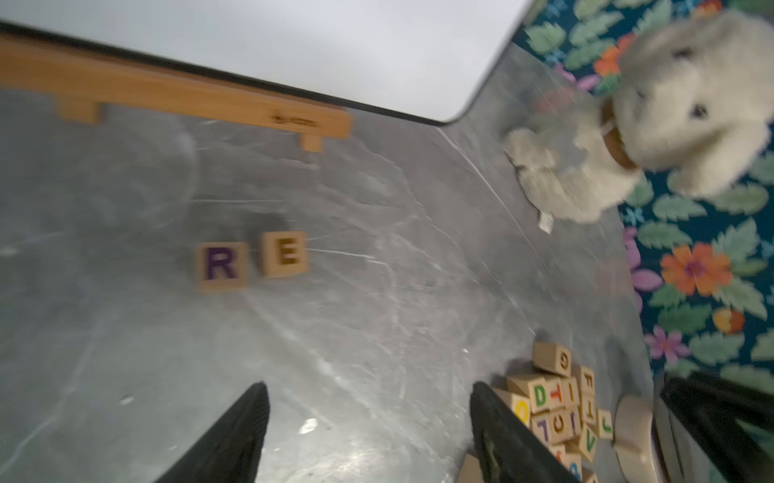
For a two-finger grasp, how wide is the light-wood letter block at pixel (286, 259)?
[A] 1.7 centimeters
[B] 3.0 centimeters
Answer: [B] 3.0 centimeters
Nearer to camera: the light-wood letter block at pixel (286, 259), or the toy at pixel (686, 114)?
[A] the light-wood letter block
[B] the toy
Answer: [A] the light-wood letter block
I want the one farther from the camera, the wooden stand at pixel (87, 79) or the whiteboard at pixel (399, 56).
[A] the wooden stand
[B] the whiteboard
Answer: [B] the whiteboard
